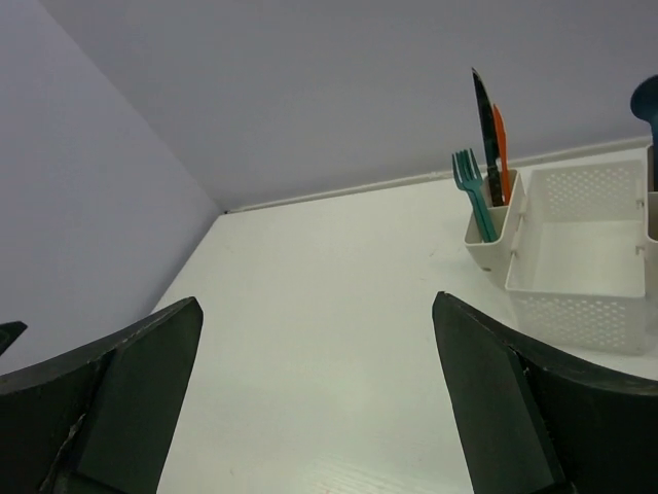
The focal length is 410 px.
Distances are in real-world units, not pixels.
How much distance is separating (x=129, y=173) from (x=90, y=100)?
166 millimetres

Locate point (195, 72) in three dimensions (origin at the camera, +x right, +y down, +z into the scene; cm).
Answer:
(-27.2, -35.7, 81.3)

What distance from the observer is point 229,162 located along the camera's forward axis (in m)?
0.997

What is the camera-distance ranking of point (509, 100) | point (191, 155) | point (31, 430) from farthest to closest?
point (191, 155) > point (509, 100) > point (31, 430)

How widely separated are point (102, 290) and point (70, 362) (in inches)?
35.38

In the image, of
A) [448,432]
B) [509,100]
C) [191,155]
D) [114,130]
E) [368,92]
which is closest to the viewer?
[448,432]

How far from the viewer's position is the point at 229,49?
0.747 m

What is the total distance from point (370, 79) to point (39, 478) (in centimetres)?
73.1

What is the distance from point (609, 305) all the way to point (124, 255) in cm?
90.2

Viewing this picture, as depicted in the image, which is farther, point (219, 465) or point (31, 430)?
point (219, 465)

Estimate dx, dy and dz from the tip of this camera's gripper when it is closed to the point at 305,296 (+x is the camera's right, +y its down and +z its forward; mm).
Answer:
(-38, 62, 554)

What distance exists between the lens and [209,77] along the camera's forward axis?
81.4 centimetres

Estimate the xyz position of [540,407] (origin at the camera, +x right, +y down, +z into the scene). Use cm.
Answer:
(3.9, 2.9, 7.4)

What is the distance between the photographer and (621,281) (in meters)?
0.467

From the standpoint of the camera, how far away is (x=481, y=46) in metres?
0.605

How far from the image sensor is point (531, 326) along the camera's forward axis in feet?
1.465

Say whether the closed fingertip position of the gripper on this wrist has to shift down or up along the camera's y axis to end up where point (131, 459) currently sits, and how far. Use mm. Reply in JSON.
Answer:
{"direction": "down", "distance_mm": 31}

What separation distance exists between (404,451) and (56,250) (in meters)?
0.749

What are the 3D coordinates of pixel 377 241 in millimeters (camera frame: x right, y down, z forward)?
(82, -15, 717)

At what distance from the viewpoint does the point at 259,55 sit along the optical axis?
73.7cm

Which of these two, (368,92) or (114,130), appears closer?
(368,92)

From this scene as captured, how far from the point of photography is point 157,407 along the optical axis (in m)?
0.111

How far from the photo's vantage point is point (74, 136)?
2.722 ft

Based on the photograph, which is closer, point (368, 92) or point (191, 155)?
point (368, 92)

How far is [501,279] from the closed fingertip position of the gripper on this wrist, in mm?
370

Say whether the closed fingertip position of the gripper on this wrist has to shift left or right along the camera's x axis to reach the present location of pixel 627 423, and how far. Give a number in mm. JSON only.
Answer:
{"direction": "right", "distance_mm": 44}

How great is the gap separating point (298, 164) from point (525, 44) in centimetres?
50.8
